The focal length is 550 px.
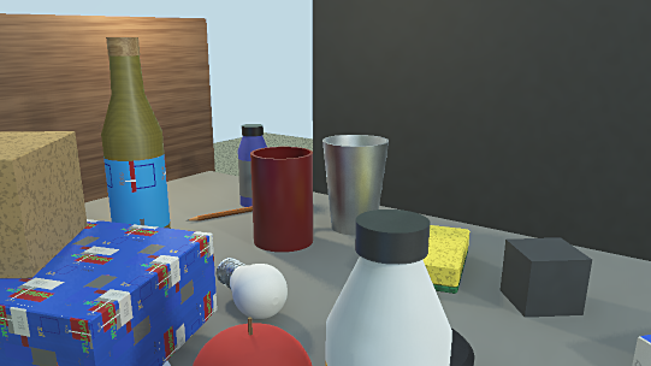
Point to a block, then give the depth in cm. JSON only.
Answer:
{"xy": [545, 277], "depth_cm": 46.1}

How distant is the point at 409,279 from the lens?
216 millimetres

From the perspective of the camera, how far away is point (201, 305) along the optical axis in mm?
416

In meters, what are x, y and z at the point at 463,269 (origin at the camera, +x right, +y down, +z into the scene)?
(0.143, 0.090, 0.567)

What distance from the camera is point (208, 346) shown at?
1.008ft

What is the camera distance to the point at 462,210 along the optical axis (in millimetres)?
1066

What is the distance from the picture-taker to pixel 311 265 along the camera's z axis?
572 millimetres

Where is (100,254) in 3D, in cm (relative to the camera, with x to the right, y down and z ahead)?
(-16.1, 5.1, 38.1)

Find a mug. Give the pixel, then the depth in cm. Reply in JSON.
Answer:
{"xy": [282, 198], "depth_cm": 59.1}

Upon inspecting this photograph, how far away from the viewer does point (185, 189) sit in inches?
33.69

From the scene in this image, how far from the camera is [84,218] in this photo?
1.424ft

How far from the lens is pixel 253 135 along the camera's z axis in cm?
74.5
